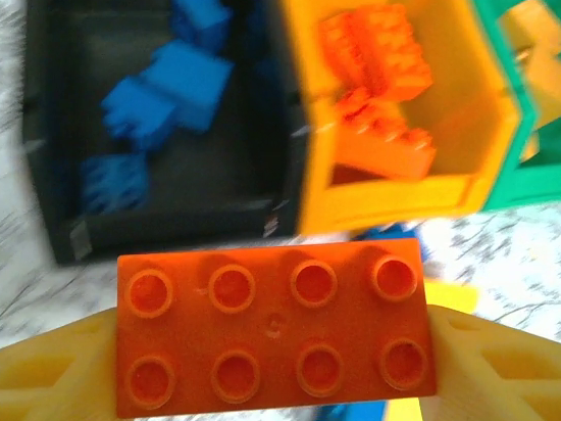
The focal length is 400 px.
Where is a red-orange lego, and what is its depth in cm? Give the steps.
Location: (274, 329)
Endpoints: (116, 337), (428, 318)
Size in pixels = √((428 - 116)² + (337 - 318)²) = 313 px
Actual size ≈ 6.4 cm
Depth = focal length × actual size / size in pixels = 400 × 6.4 / 313 = 8.2 cm
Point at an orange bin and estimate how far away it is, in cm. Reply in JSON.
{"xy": [397, 206], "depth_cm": 22.5}
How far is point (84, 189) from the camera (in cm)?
20.1
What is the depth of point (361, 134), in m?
0.216
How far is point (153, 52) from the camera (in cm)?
26.0
